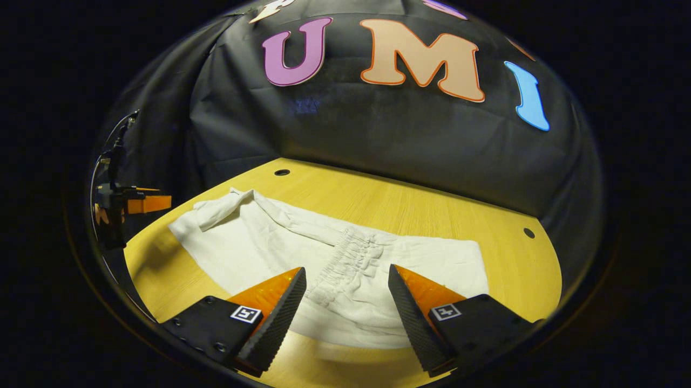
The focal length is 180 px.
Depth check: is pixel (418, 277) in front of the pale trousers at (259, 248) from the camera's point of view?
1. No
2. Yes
2
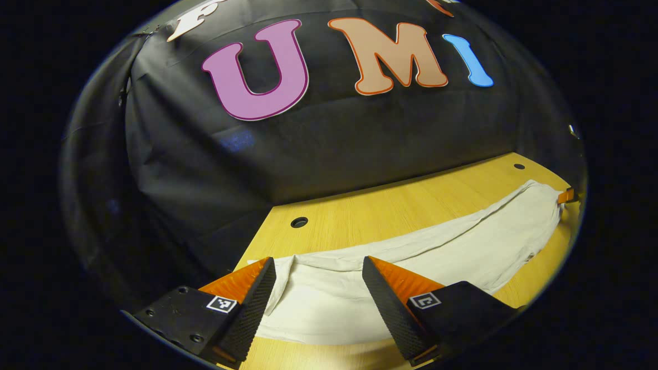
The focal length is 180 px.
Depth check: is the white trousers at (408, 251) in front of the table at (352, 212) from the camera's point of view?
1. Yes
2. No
1
